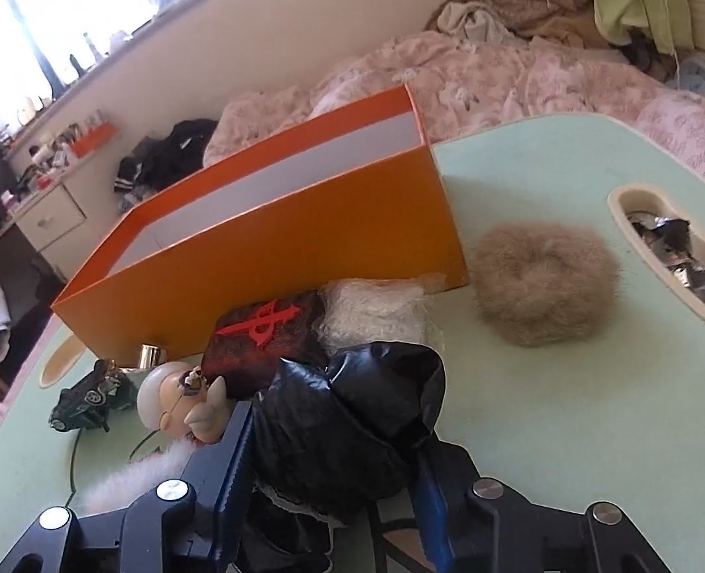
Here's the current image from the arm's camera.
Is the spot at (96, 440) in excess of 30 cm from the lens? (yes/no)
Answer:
no
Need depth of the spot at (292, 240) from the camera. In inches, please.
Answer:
6.6 in
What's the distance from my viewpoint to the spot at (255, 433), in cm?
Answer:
9.7 cm
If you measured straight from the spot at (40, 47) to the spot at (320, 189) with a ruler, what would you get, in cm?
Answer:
201.1 cm
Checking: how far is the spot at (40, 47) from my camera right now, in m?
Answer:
1.184 m
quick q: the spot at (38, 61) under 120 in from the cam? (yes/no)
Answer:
yes
